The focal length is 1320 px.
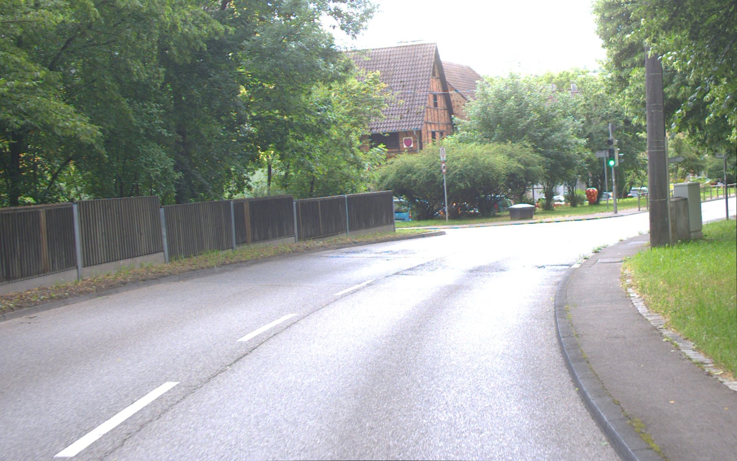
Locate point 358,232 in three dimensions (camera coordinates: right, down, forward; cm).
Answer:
(-20, 17, 3526)

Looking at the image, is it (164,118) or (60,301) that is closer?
(60,301)

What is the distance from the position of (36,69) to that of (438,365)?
420 inches

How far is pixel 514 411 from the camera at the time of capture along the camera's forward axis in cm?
954

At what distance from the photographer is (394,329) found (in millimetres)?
15121

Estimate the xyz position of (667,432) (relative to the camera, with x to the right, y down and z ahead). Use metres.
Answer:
(1.84, 1.25, 8.01)

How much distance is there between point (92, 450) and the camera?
26.2 ft

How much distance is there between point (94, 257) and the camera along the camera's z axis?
2009cm

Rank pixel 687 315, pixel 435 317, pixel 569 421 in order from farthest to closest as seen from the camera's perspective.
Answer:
pixel 435 317
pixel 687 315
pixel 569 421

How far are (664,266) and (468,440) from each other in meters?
13.3

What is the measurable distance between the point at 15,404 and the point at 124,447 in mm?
1976

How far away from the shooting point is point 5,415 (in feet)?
30.3

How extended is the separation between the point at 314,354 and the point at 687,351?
352cm

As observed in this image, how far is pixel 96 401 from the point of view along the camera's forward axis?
9.81 m

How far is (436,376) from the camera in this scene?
11196 millimetres

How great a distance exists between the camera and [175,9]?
2264 centimetres

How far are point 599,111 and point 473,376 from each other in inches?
2673

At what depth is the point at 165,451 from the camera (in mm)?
7938

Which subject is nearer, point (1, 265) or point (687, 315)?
point (687, 315)

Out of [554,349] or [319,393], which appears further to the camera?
[554,349]

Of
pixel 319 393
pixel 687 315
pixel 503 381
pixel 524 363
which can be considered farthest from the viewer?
pixel 687 315

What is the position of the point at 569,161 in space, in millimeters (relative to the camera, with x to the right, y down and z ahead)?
(10584, -3340, 68380)

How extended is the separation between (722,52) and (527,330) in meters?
5.00
